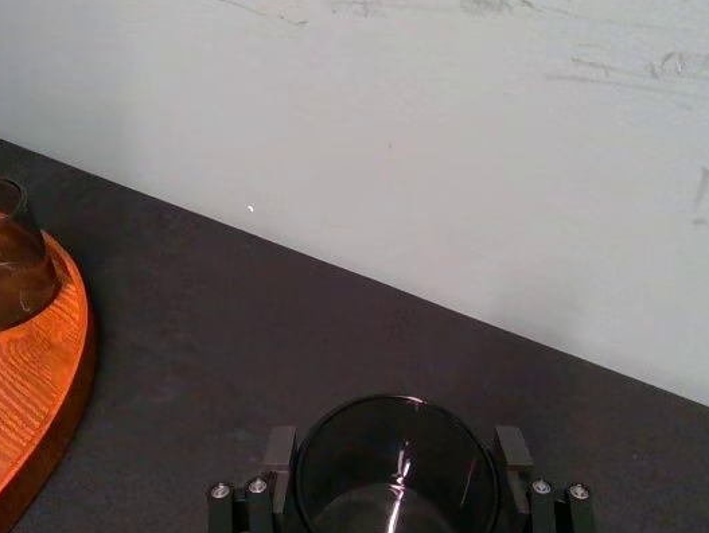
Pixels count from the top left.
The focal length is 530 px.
Depth comparison of the spot at pixel column 202, row 374 and the spot at pixel column 237, row 116: the farther is the spot at pixel column 237, row 116.
Depth comparison of the spot at pixel column 152, row 81 and the spot at pixel column 554, row 255: the farther is the spot at pixel column 152, row 81.
Relative to the camera, the spot at pixel column 521, row 189 sits at a depth of 28.1 cm.
In this image, the depth of the spot at pixel column 412, row 45 is roughly 27.2 cm.
The spot at pixel column 421, row 139 sits 29.5 cm from the camera.
